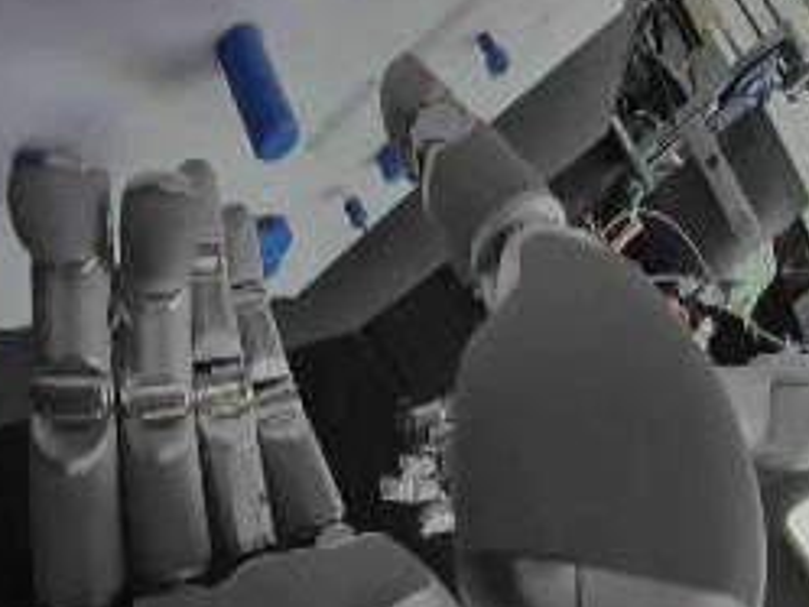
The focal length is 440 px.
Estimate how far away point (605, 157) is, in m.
1.247
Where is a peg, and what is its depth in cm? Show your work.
Location: (258, 92)
Endpoints: (230, 26), (284, 158)
Apparent span = √((284 − 230)² + (158 − 26)²) = 143 px
True span ≈ 4.6 cm
Depth = focal length × true span ÷ apparent span = 440 × 4.6 ÷ 143 = 14.2 cm
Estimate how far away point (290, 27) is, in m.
0.166
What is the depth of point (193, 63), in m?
0.154
